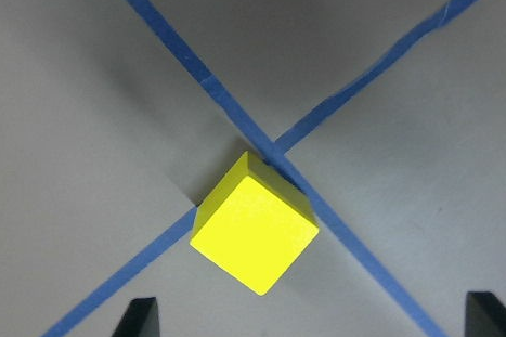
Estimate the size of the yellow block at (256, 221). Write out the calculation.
Physical span ≈ 6.4 cm
Edges: (220, 267), (289, 182)
Span in pixels = sqrt((289 - 220)^2 + (267 - 182)^2) = 109 px
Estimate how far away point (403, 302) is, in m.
0.328
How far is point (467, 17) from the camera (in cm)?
29.5
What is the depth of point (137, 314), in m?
0.133
